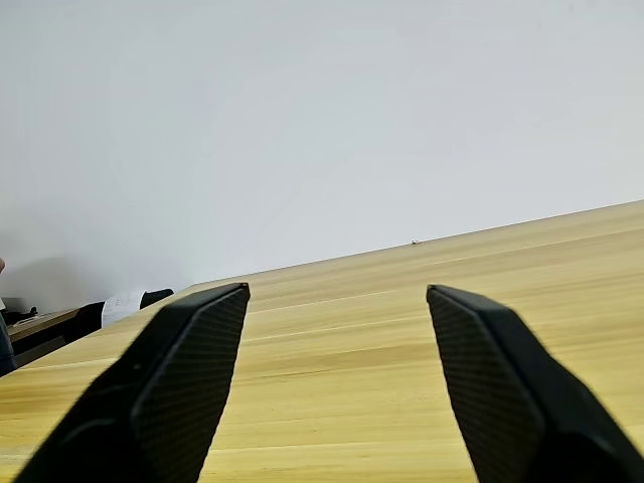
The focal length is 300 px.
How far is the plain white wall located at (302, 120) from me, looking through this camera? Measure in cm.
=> 77.7 centimeters
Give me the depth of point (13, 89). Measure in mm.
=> 848 millimeters
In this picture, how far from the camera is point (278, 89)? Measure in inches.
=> 30.0 inches
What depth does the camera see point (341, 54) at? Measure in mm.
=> 719 millimeters
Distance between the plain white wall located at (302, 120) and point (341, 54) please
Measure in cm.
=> 17.0 centimeters
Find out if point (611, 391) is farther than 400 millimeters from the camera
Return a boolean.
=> False
